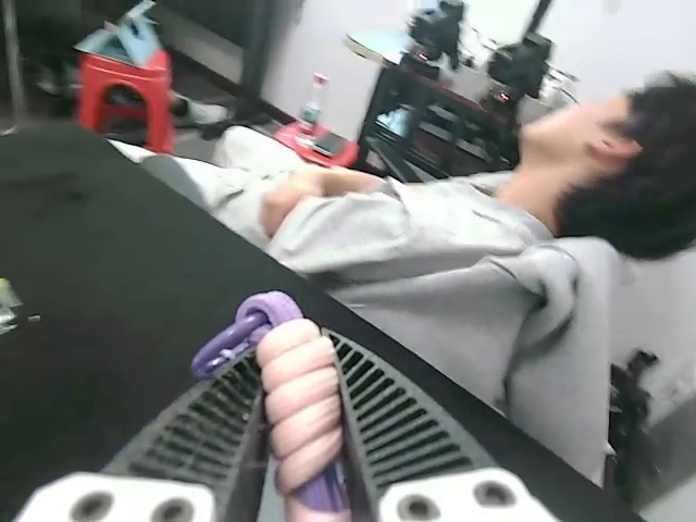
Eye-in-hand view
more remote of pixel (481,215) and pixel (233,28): pixel (233,28)
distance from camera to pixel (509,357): 0.581 metres
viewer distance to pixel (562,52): 1.644 metres
